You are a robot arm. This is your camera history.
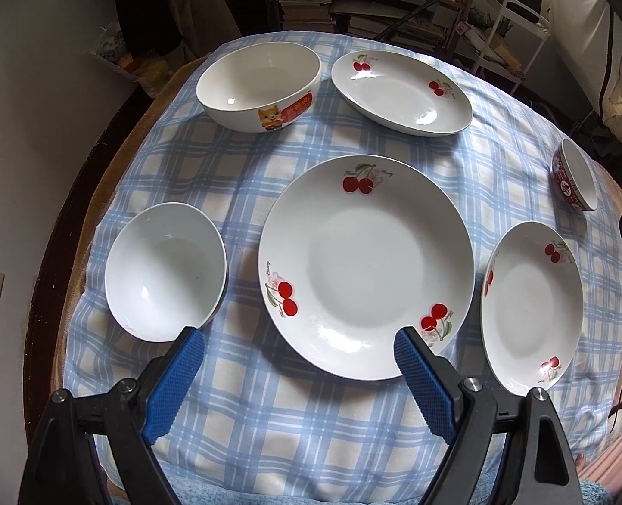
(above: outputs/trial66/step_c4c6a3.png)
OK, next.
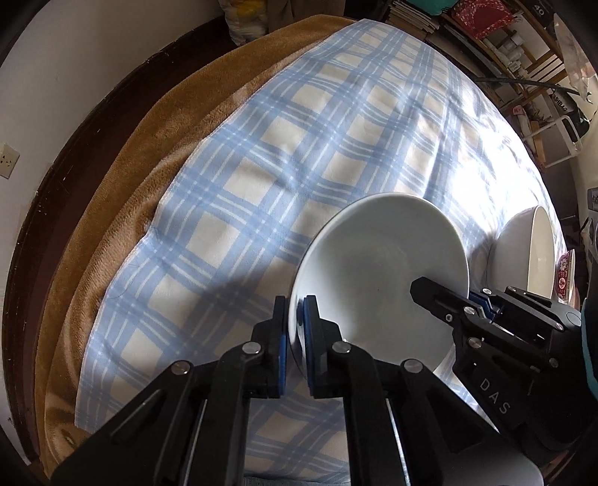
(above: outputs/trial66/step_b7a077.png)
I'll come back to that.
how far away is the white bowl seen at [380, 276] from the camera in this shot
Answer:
In camera coordinates, the white bowl seen at [380, 276] has a depth of 14.7 centimetres.
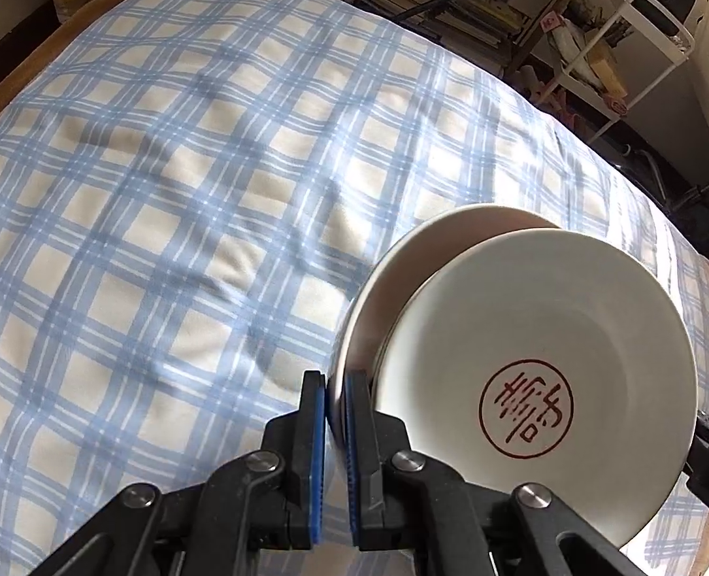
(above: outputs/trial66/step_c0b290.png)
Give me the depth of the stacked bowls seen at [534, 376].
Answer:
The camera is separated from the stacked bowls seen at [534, 376] by 14.5 centimetres.
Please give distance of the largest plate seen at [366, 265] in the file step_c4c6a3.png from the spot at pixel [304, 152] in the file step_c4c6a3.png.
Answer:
distance from the largest plate seen at [366, 265] in the file step_c4c6a3.png to the spot at pixel [304, 152] in the file step_c4c6a3.png is roughly 12.8 centimetres
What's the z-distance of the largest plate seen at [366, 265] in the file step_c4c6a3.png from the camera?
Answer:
Looking through the camera, the largest plate seen at [366, 265] in the file step_c4c6a3.png is about 22.6 centimetres away.
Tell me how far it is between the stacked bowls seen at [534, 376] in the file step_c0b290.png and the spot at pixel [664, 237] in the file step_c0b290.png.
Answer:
The straight-line distance between the stacked bowls seen at [534, 376] in the file step_c0b290.png and the spot at pixel [664, 237] in the file step_c0b290.png is 43.4 centimetres.
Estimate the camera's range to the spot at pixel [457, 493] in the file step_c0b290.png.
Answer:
The depth of the spot at pixel [457, 493] in the file step_c0b290.png is 6.8 centimetres.
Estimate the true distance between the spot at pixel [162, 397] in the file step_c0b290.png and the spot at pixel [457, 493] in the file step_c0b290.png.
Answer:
A straight line from the spot at pixel [162, 397] in the file step_c0b290.png to the spot at pixel [457, 493] in the file step_c0b290.png would be 18.3 centimetres long.
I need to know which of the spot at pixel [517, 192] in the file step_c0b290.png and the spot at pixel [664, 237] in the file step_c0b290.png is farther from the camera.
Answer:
From the camera's viewpoint, the farther of the spot at pixel [517, 192] in the file step_c0b290.png and the spot at pixel [664, 237] in the file step_c0b290.png is the spot at pixel [664, 237] in the file step_c0b290.png.
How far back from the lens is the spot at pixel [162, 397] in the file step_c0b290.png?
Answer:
From the look of it, the spot at pixel [162, 397] in the file step_c0b290.png is 20.0 centimetres from the camera.
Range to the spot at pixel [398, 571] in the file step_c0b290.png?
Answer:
The photo places the spot at pixel [398, 571] in the file step_c0b290.png at a depth of 20.8 centimetres.
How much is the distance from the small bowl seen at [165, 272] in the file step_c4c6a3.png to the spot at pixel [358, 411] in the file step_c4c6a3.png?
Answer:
A straight line from the small bowl seen at [165, 272] in the file step_c4c6a3.png to the spot at pixel [358, 411] in the file step_c4c6a3.png would be 20.9 centimetres long.
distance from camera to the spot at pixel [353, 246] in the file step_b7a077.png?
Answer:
The spot at pixel [353, 246] in the file step_b7a077.png sits 13.9 centimetres from the camera.
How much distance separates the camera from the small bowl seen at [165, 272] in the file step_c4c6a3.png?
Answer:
From the lens, the small bowl seen at [165, 272] in the file step_c4c6a3.png is about 21.8 centimetres away.
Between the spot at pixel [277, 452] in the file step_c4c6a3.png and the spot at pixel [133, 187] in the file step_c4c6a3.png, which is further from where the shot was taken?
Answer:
Depth comparison of the spot at pixel [133, 187] in the file step_c4c6a3.png and the spot at pixel [277, 452] in the file step_c4c6a3.png: the farther is the spot at pixel [133, 187] in the file step_c4c6a3.png.
